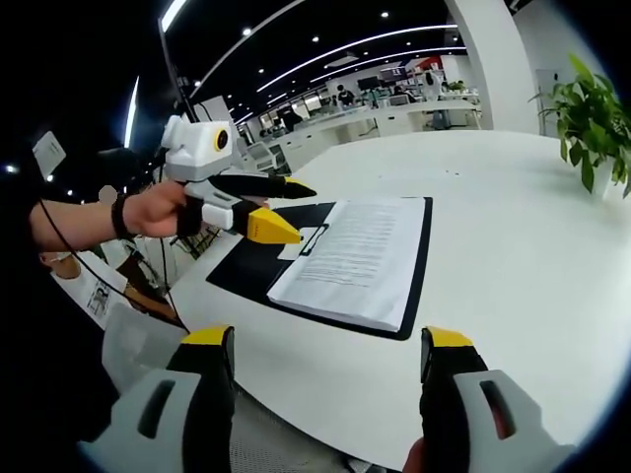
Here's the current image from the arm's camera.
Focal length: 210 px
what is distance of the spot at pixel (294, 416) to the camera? About 16.9 centimeters.
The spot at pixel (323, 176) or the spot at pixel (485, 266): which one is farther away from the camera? The spot at pixel (323, 176).
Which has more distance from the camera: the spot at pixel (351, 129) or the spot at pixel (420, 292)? The spot at pixel (351, 129).
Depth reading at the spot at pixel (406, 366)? About 18.0 centimeters.
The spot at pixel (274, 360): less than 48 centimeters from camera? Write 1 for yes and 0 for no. 1
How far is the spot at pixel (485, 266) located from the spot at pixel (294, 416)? About 31.1 centimeters.
